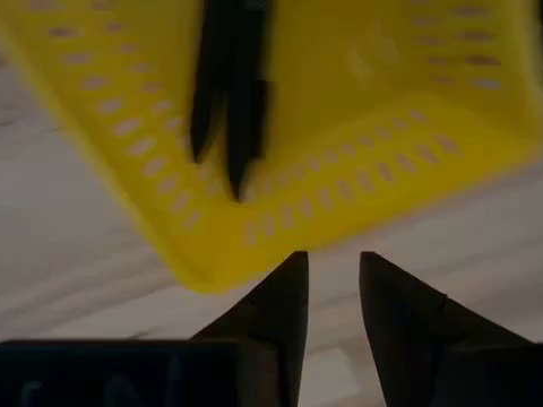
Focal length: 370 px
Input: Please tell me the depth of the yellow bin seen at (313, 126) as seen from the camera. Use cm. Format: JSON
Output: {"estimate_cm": 14.4}
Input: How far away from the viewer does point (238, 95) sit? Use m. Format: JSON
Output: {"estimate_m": 0.133}
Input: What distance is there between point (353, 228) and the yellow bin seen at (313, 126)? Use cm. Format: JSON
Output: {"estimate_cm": 5.7}
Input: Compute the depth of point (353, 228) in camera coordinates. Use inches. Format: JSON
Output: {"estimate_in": 4.0}
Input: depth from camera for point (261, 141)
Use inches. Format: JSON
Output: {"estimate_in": 5.6}
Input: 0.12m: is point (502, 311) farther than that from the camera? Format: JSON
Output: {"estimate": true}
